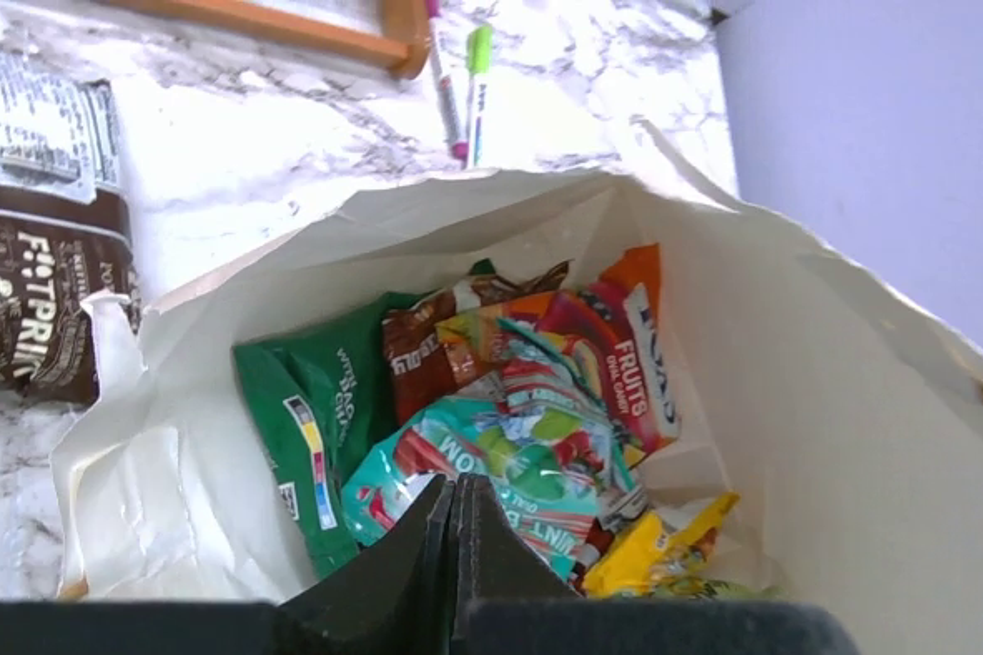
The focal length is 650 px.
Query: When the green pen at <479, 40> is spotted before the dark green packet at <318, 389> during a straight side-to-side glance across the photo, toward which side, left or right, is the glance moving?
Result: Left
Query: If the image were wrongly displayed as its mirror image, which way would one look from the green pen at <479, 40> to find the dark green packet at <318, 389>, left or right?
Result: Right
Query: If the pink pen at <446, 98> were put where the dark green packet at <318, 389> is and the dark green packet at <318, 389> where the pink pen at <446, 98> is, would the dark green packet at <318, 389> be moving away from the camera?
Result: Yes
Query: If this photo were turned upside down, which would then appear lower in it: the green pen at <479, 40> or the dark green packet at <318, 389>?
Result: The green pen
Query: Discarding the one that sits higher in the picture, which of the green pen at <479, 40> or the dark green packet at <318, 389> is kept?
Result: The dark green packet
